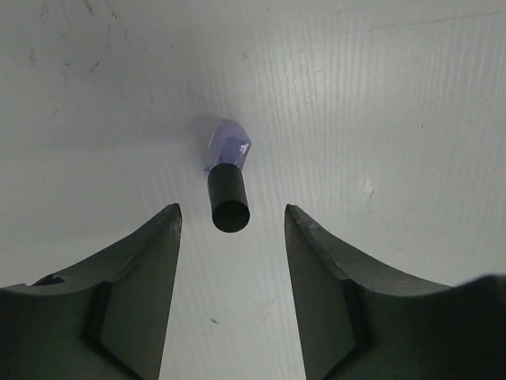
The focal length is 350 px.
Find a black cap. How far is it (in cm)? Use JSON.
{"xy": [230, 212], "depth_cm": 13.3}
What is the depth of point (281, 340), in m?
0.256
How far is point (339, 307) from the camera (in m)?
0.070
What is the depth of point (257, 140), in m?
0.198
